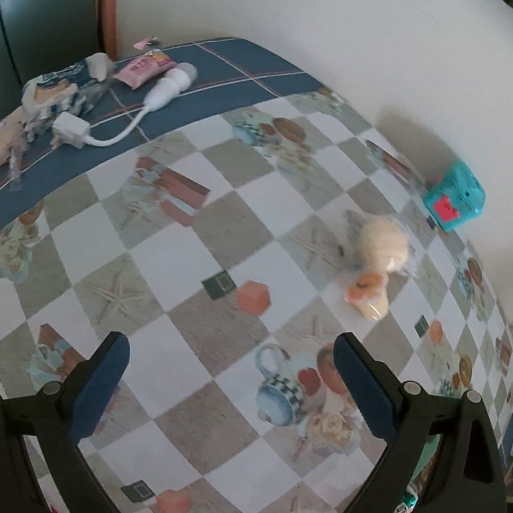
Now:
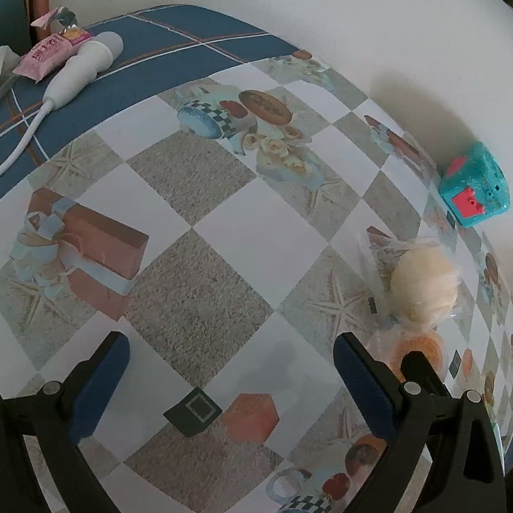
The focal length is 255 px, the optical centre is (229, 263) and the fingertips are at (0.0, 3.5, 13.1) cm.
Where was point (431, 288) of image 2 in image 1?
[381, 240]
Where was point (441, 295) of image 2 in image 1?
[390, 246]
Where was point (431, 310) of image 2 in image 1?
[380, 255]
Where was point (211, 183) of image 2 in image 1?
[248, 169]
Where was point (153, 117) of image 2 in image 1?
[217, 127]
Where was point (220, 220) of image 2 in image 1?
[251, 189]
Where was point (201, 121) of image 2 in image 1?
[246, 134]
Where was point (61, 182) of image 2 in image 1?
[158, 155]
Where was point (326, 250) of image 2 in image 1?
[313, 215]
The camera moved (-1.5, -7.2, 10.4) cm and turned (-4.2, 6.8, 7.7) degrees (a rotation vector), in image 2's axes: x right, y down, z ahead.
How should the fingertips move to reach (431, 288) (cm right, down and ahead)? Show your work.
In image 1: (381, 240)
Lens distortion: too large to triangulate
Depth: about 12.6 cm
Right of the camera: about 13.0 cm
Down from the camera: about 1.6 cm
From the fingertips = (right, down, depth) - fingertips = (13.0, 1.6, 12.6) - (0.0, 3.5, 13.1) = (13.0, -1.9, -0.5) cm
Between the fingers? no
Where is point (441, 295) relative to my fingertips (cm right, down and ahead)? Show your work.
In image 1: (390, 246)
Lens distortion: too large to triangulate
Depth: about 12.5 cm
Right of the camera: about 14.2 cm
Down from the camera: about 2.1 cm
From the fingertips = (right, down, depth) - fingertips = (14.2, 2.1, 12.5) - (0.0, 3.5, 13.1) = (14.2, -1.4, -0.6) cm
Between the fingers? no
